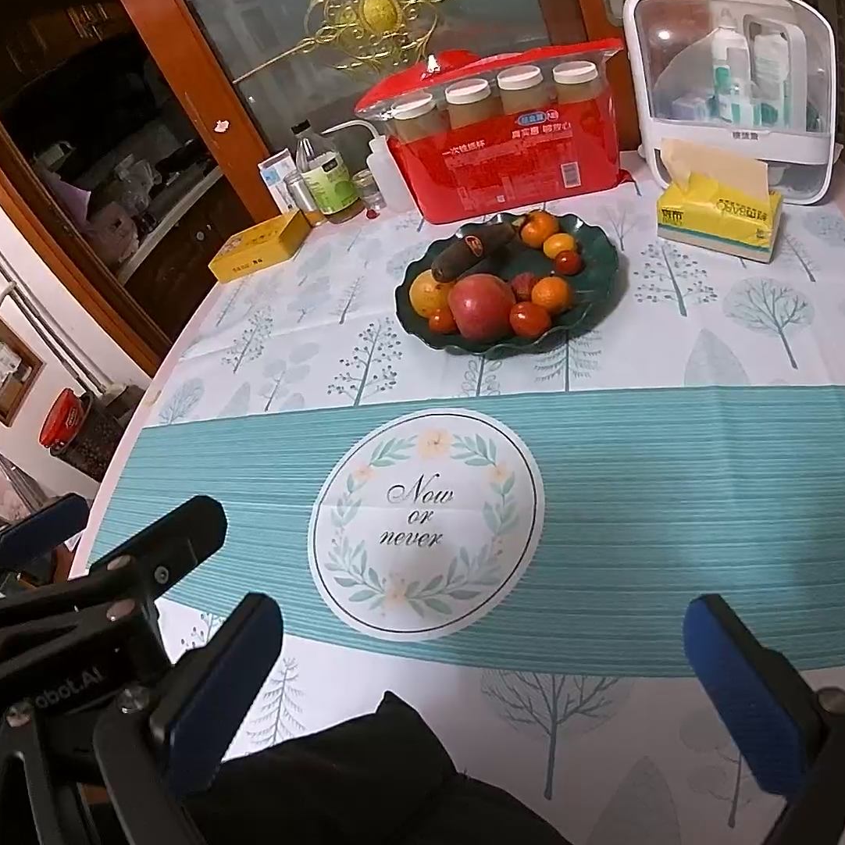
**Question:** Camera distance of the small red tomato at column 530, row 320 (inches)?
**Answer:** 15.8 in

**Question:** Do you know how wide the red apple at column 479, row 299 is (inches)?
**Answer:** 2.1 in

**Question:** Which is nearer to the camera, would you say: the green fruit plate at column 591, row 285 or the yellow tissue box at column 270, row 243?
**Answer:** the green fruit plate

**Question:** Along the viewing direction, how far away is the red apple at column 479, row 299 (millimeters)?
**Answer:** 404 mm

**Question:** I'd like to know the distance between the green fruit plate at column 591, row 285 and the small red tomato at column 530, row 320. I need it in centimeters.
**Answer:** 9.8 cm

